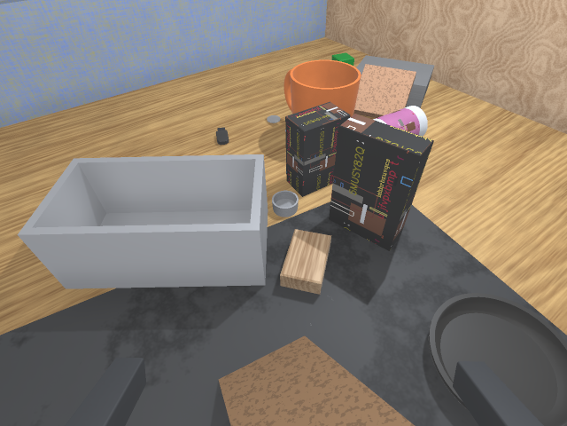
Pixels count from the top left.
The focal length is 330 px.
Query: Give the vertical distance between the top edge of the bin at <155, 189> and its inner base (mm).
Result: 71 millimeters
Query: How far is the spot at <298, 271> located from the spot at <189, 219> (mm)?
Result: 143 millimeters
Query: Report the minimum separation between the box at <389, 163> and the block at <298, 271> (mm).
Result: 33 millimeters
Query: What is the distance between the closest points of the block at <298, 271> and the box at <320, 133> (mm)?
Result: 70 millimeters
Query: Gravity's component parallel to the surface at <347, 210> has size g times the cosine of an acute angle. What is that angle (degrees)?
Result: 0 degrees
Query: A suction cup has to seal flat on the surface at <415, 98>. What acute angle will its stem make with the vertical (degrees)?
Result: 90 degrees
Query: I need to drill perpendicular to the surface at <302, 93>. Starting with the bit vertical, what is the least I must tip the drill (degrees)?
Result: 88 degrees
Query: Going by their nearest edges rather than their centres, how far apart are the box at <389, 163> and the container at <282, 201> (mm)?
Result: 38 millimeters
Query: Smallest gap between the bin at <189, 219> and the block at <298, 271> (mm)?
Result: 15 millimeters
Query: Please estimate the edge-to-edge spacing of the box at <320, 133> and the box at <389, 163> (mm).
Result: 39 millimeters
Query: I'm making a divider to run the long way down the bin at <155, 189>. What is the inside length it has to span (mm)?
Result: 176 millimeters
